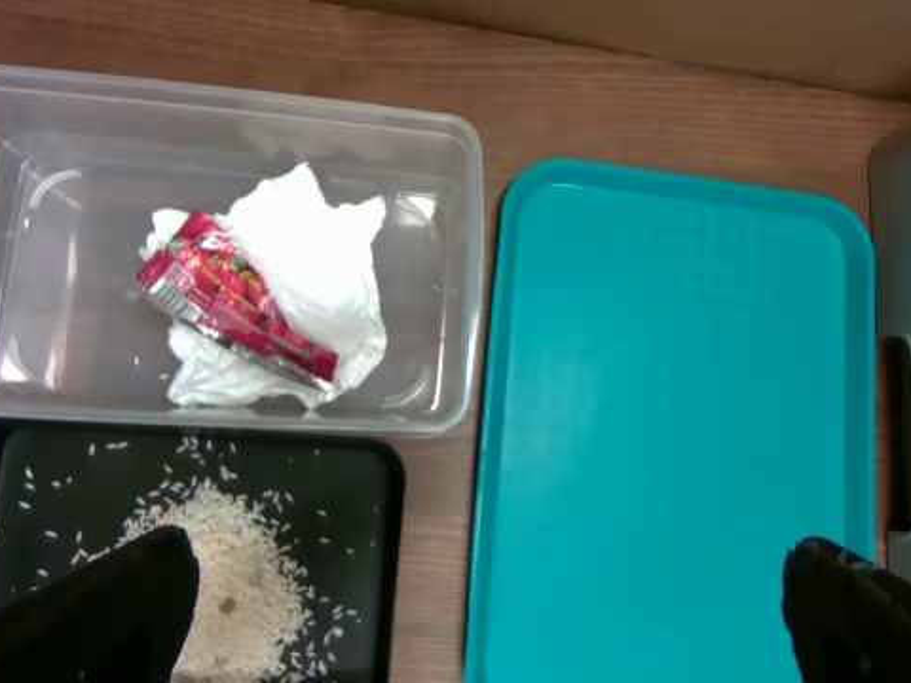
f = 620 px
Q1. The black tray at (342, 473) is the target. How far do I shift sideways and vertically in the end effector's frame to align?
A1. Left: 10.3 cm / down: 19.4 cm.

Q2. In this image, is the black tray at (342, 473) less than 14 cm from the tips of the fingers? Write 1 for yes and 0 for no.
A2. 0

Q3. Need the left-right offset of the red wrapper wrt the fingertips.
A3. Left: 18.2 cm.

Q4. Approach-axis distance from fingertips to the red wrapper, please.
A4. 28.6 cm.

